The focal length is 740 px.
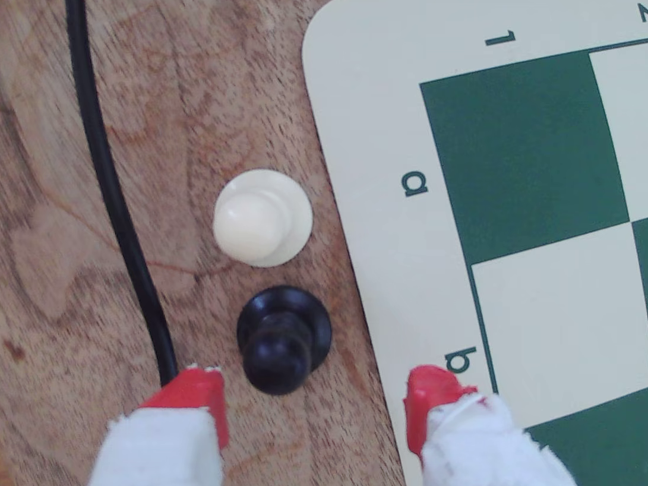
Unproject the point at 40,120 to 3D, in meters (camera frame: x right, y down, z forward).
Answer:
(-0.059, -0.025, 0.140)

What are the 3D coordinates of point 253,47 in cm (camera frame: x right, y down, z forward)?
(-1.4, -3.8, 13.9)

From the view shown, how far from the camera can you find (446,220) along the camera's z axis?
0.14 meters

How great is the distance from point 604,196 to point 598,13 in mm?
39

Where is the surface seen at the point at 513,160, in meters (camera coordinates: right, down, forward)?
(0.037, -0.016, 0.140)

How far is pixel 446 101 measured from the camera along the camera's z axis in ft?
0.46

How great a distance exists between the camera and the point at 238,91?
0.14 m

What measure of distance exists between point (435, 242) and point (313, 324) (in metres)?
0.03

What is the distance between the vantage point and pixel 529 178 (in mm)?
140

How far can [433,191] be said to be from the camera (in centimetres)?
14.0

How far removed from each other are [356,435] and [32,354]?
0.232 ft

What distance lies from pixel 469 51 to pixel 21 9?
9.5 centimetres

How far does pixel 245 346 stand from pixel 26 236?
0.181ft

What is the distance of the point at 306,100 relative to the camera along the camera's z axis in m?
0.14

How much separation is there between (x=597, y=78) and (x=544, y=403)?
2.70 inches

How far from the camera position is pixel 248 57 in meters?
0.14

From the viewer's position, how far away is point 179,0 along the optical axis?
0.453 ft

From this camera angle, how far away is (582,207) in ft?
0.46
